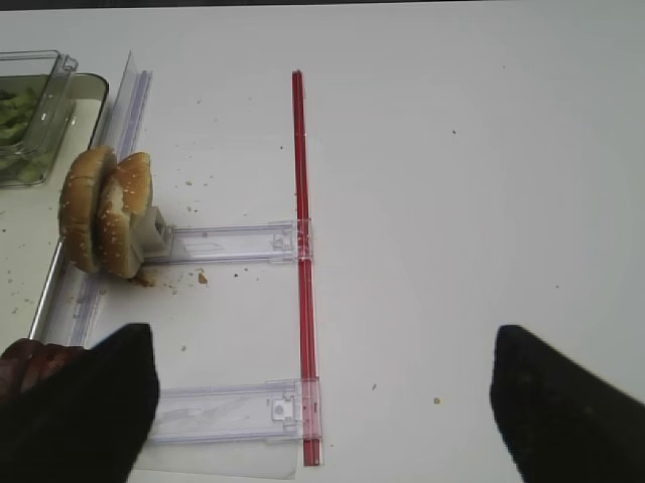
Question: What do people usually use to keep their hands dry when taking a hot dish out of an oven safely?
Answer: Dry oven mitts

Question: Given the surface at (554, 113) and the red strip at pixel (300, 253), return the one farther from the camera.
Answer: surface at (554, 113)

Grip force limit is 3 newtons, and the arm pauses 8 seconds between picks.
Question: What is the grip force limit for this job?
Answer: 3 newtons

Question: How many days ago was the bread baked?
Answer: Can't tell from the photo

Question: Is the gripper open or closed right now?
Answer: The gripper is open, with its two dark fingers wide apart.

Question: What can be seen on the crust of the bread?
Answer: The brown crust is dotted with small pale seeds.

